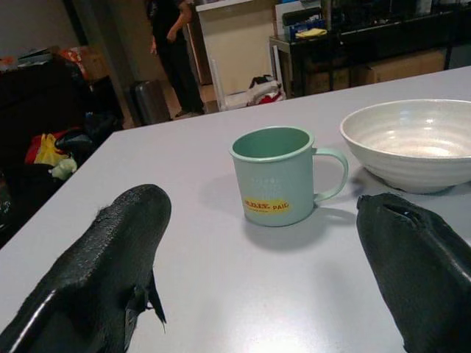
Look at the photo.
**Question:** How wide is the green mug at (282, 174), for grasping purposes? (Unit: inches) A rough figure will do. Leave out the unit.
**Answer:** 4

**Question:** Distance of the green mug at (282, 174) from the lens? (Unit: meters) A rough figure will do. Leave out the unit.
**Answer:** 0.26

